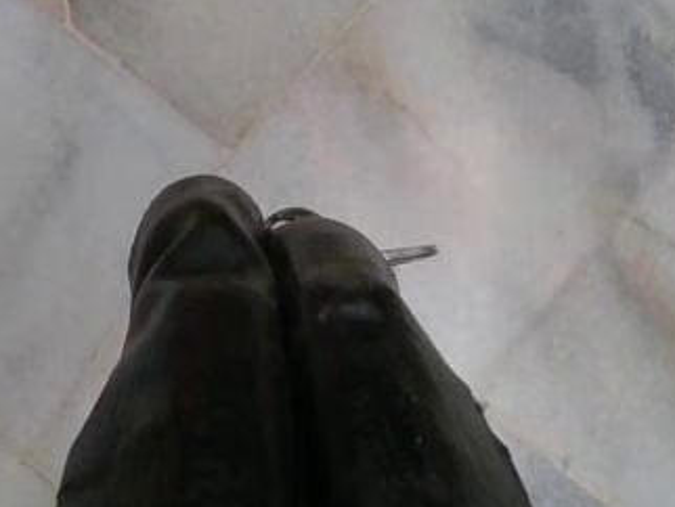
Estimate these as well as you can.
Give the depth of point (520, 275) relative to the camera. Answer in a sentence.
The range from the camera to point (520, 275) is 28.1 in.
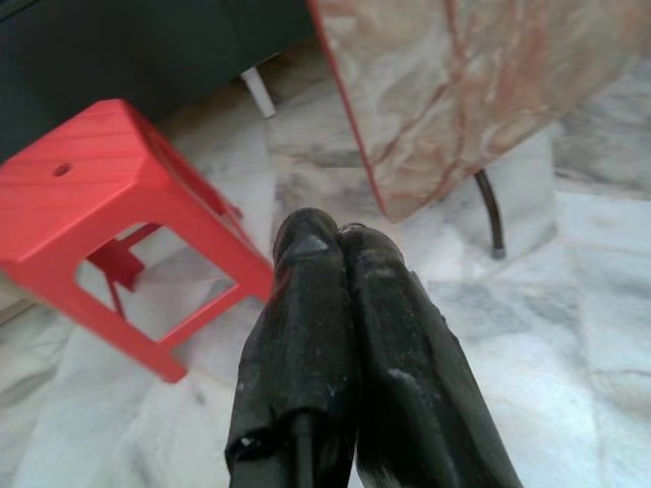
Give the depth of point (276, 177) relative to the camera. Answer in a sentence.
The range from the camera to point (276, 177) is 44.6 in.
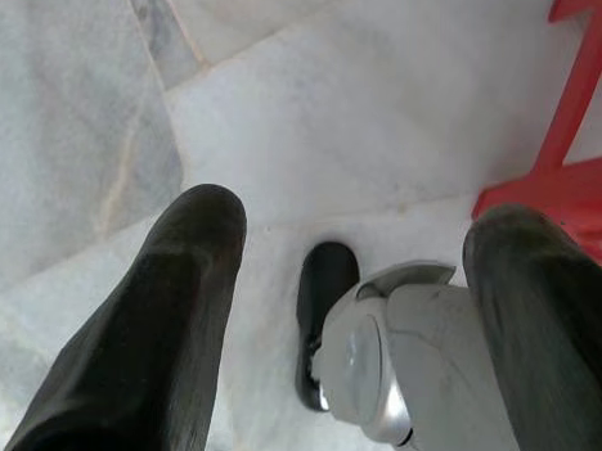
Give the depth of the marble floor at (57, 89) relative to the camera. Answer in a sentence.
The range from the camera to the marble floor at (57, 89) is 24.9 in.
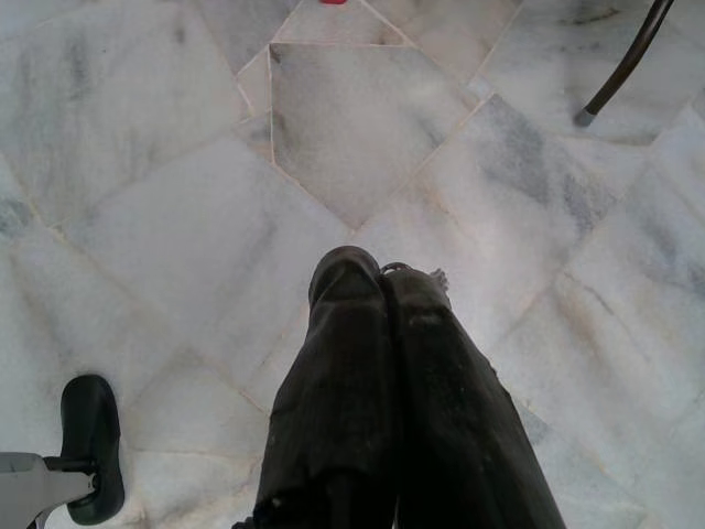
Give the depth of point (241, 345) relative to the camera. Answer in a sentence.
The range from the camera to point (241, 345) is 25.5 in.
